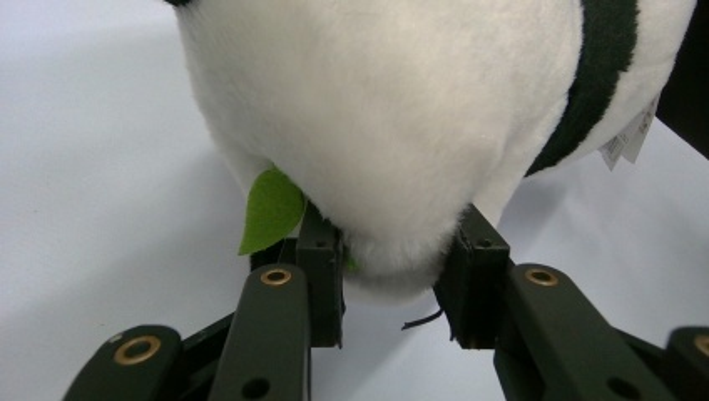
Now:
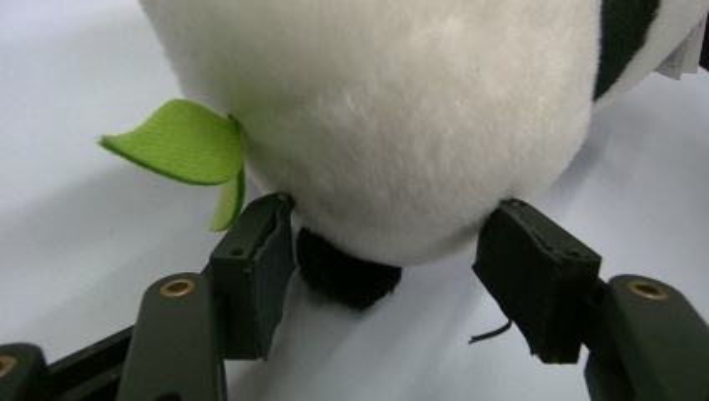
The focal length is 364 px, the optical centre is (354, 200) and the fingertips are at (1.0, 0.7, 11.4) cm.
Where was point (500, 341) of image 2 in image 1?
[428, 328]
